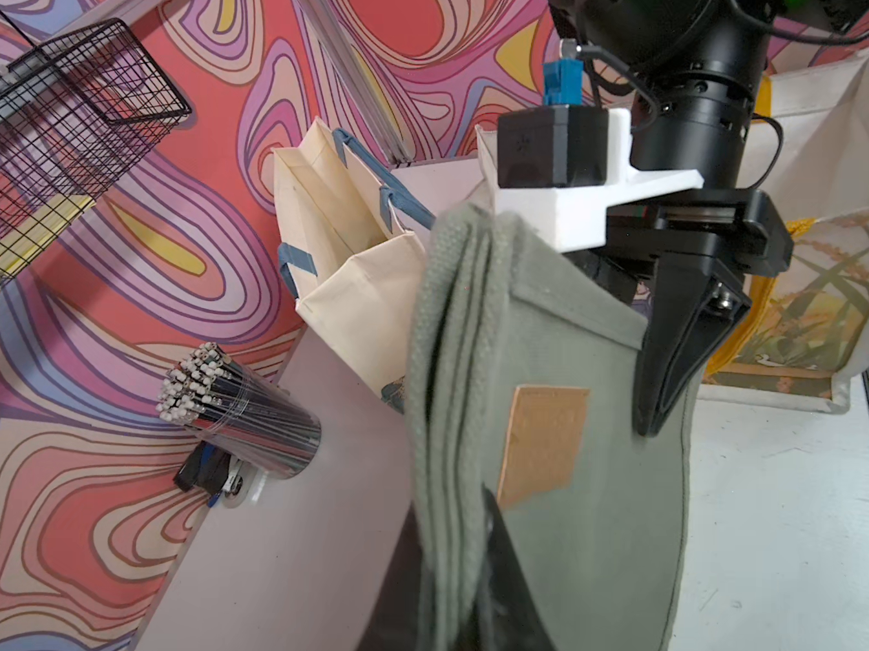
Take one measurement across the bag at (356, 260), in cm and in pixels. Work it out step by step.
Physical size ≈ 15.5 cm
Edges: (301, 316), (417, 201)
Size in the image = √((417 − 301)² + (316 − 201)²) = 163 px
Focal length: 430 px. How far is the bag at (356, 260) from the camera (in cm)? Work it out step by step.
Distance from the camera = focal length × physical size / size in the image = 430 × 15.5 / 163 = 40.9 cm
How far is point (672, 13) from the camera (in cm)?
18.0
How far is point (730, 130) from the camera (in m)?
0.210
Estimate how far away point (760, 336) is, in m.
0.358
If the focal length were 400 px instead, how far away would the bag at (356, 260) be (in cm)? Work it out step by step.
Distance from the camera = focal length × physical size / size in the image = 400 × 15.5 / 163 = 38.0 cm
